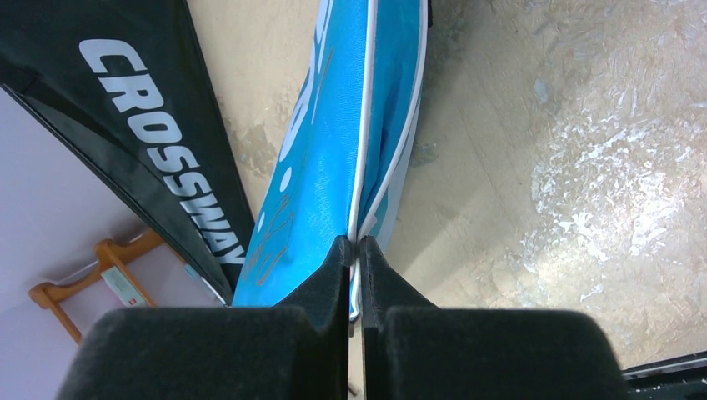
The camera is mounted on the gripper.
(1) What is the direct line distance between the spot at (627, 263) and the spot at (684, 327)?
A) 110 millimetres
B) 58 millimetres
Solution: B
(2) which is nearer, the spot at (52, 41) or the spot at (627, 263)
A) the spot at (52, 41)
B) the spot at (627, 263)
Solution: B
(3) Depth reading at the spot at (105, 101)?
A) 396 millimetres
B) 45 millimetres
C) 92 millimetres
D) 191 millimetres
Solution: A
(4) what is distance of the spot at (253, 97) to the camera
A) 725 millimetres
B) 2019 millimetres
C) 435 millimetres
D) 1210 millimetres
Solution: C
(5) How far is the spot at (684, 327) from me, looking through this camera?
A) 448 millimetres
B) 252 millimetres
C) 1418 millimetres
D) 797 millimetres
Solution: B
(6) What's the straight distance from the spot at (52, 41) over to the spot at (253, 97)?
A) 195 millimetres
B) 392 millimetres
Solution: A
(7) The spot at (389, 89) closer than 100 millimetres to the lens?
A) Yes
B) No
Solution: B
